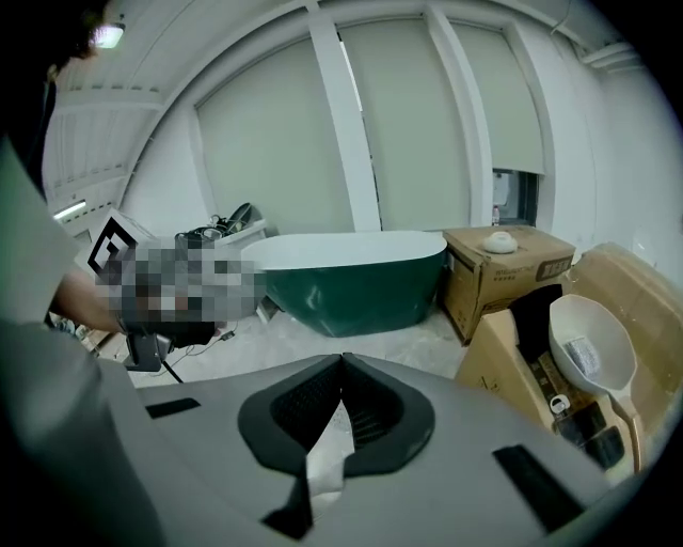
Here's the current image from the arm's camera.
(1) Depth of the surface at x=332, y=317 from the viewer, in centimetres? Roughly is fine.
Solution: I'd estimate 89 cm.
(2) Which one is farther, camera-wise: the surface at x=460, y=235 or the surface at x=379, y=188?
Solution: The surface at x=379, y=188 is the more distant one.
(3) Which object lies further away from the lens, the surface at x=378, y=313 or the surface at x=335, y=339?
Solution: Looks like the surface at x=335, y=339.
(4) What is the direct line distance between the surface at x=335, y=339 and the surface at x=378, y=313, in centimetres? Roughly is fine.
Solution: It's about 35 cm.
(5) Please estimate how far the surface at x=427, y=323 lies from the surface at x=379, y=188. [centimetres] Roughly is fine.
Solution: Somewhere around 107 cm.
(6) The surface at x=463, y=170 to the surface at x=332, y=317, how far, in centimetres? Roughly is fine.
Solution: Approximately 148 cm.
